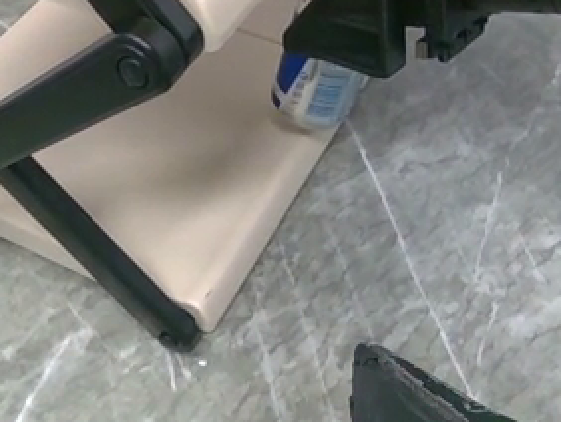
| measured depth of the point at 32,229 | 45 cm. |
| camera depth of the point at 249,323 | 46 cm. |
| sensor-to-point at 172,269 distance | 44 cm. |
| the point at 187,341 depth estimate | 43 cm. |
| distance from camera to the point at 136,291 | 41 cm. |
